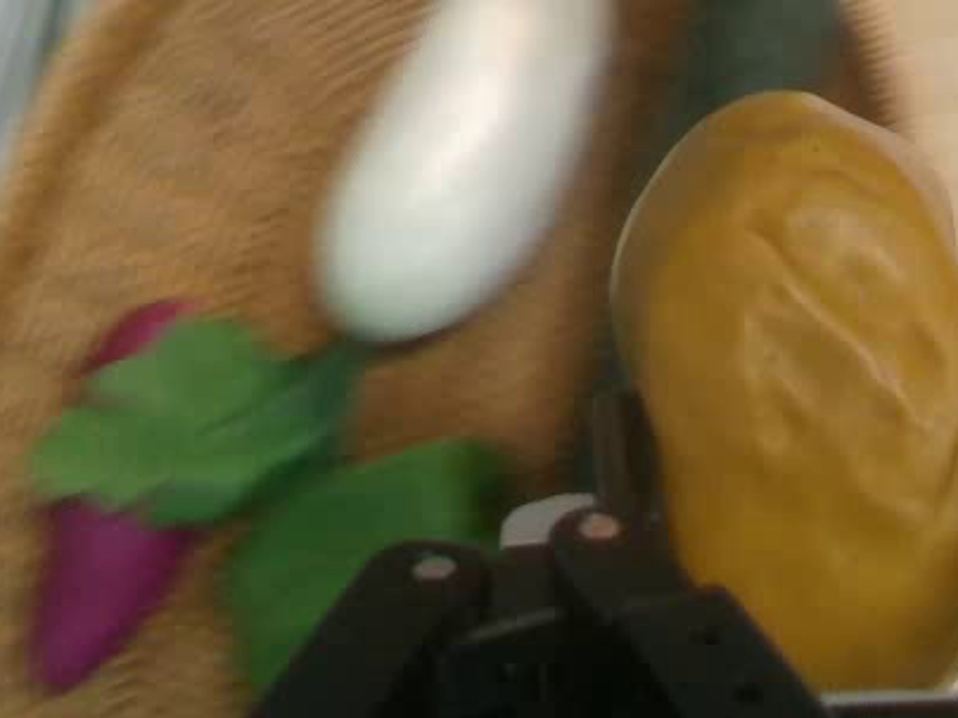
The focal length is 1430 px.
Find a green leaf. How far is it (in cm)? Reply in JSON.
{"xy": [183, 430], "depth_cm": 41.0}
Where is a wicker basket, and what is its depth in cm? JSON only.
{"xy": [200, 107], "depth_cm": 46.1}
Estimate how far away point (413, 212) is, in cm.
40.2
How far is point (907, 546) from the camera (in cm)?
15.7
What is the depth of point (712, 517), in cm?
16.3
